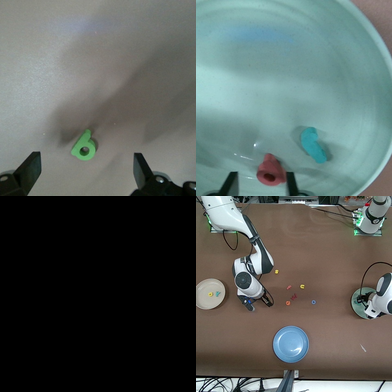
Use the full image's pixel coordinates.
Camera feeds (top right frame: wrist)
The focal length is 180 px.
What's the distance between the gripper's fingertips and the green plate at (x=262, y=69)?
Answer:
10.1 centimetres.
